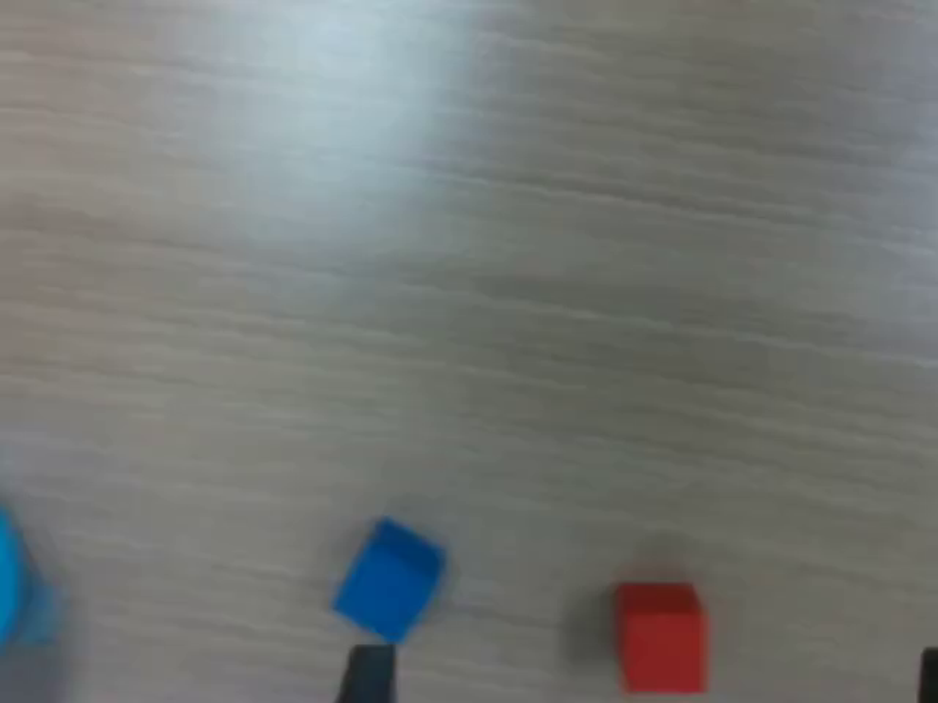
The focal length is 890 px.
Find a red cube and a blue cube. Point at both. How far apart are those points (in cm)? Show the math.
Red cube: pixel (663, 615), depth ≈ 27.7 cm
Blue cube: pixel (389, 586), depth ≈ 27.8 cm
Gap in the image plane ≈ 8.5 cm
Depth gap = 27.8 − 27.7 = 0.1 cm
Straight-line distance = √(gap in the image plane² + depth gap²) = √(8.5² + 0.1²) = 8.5 cm
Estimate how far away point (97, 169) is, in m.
0.296
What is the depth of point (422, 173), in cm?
28.9
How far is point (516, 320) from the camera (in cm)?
29.3
